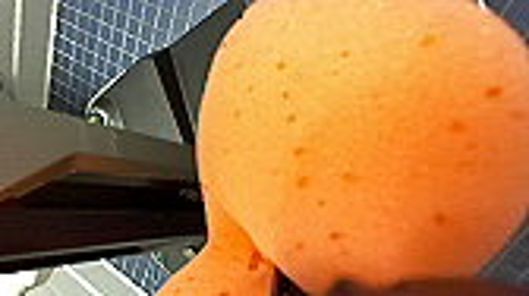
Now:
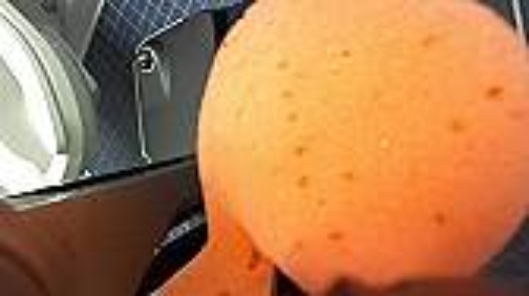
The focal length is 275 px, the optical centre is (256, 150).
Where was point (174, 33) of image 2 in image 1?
[119, 86]
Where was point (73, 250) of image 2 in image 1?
out of view
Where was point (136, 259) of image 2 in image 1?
out of view
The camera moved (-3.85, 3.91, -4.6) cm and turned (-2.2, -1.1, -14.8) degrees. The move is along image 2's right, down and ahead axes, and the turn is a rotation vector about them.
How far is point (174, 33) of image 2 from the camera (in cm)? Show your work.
Match in image 1: (119, 86)
Lens distortion: small
With the camera's turn undone = (119, 86) rotated by (2.2, 1.1, 14.8) degrees = (146, 43)
Disparity in x = 146 - 174 = -28 px
Pixels from centre = 146 - 256 = -110 px
Depth = (focal length × move right - pixels from centre × move ahead) / disparity = (275 × (-3.85) - (-110) × (-4.6)) / (-28) = (-1058.75 - 506) / (-28) = -1564.75 / (-28) = 55.9 cm
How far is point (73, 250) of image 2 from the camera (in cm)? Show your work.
Match in image 1: out of view, so can't triangulate
Depth by eye ≈ 12.3 cm
